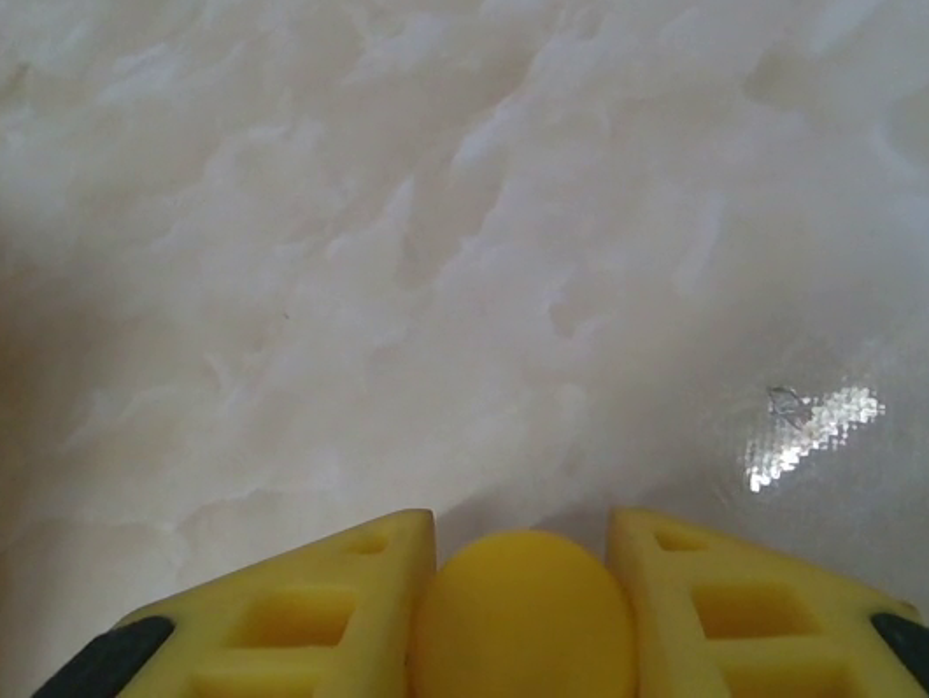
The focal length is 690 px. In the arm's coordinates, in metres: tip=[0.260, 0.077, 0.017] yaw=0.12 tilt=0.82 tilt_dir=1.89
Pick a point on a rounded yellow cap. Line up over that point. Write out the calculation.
Rounded yellow cap: at (523, 619)
Spot straight below the gripper: (518, 545)
Gap right in the image ≈ 0.003 m
Gap up in the image ≈ -0.007 m
Image right, in the arm's axes = (cos(yaw), sin(yaw)) = (cos(0.12), sin(0.12)) = (0.993, 0.120)
Image up, in the arm's axes = (-sin(yaw), cos(yaw)) = (-0.120, 0.993)
Move = gap right × image right + gap up × image up = 0.003 × (0.993, 0.120) + (-0.007) × (-0.120, 0.993) = (0.004, -0.007) m
New position = tip + move = (0.260, 0.077) + (0.004, -0.007) = (0.264, 0.070) m
Distance to move = √(0.004² + (-0.007)²) = 0.008 m
Lined up already (within 0.02 m)? 0.008 < 0.02, so yes
